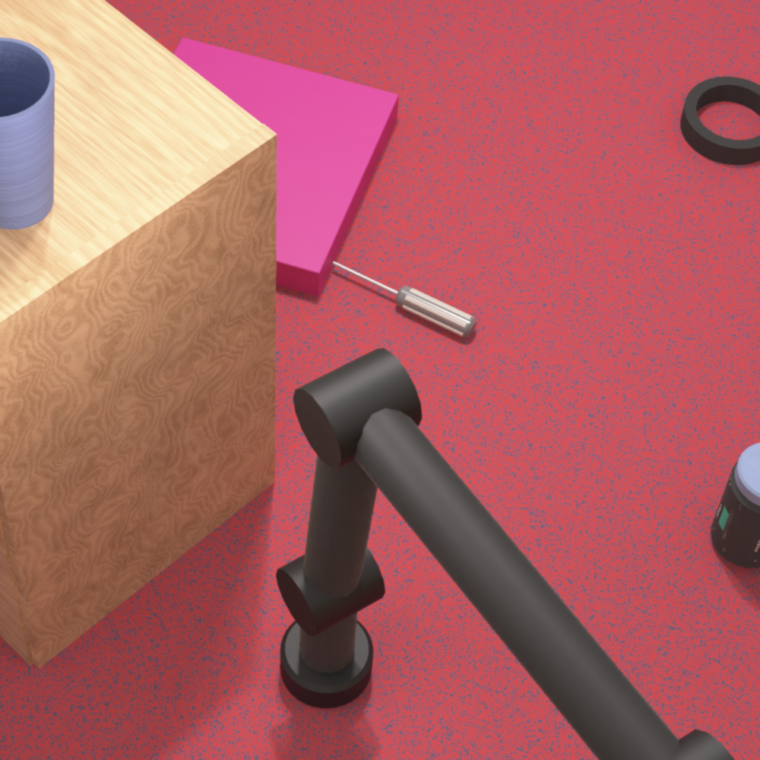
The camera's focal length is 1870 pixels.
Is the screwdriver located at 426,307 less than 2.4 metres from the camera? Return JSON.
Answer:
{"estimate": true}
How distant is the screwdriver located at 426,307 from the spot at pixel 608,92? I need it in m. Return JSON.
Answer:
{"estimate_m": 0.36}
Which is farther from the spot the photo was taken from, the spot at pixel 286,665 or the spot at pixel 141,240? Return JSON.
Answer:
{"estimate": "spot at pixel 286,665"}
